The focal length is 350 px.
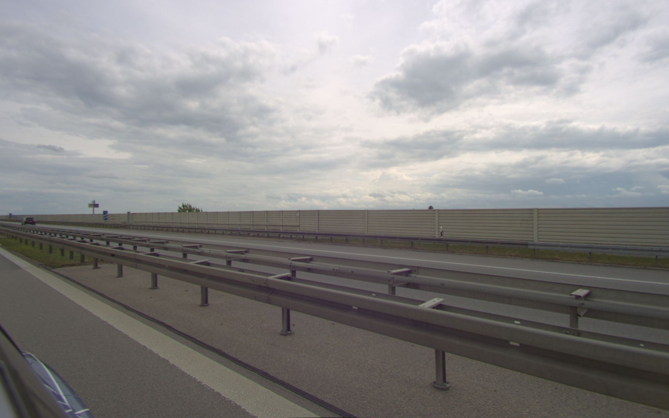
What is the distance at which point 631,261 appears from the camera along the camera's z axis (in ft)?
44.0

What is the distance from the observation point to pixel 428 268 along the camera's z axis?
35.9 ft

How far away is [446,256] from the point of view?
16.2 metres

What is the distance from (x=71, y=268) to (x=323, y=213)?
55.1ft

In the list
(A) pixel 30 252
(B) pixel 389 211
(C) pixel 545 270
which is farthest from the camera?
(B) pixel 389 211

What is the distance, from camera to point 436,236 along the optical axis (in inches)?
787

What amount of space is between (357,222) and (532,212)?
414 inches

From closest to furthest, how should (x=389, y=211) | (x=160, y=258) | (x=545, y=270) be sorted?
(x=545, y=270)
(x=160, y=258)
(x=389, y=211)

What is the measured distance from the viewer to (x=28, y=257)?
1255cm

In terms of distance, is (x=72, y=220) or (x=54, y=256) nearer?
(x=54, y=256)

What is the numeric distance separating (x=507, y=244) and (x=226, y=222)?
2536 cm

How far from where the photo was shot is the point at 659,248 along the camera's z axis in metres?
12.4

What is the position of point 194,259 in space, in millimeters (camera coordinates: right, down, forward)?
(-4729, 1767, 12229)

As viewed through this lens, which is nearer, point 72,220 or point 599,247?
point 599,247

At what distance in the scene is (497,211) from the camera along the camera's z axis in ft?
58.5

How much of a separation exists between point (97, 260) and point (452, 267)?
1125 centimetres

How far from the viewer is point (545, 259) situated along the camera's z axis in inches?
587

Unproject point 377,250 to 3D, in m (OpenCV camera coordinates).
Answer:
(2.55, 2.24, 18.56)

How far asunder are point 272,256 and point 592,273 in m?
10.9

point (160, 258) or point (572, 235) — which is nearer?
point (160, 258)

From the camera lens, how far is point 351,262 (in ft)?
40.1

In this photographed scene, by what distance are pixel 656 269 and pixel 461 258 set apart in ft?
21.5

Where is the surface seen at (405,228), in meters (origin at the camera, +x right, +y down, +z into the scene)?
(4.67, 1.22, 21.35)
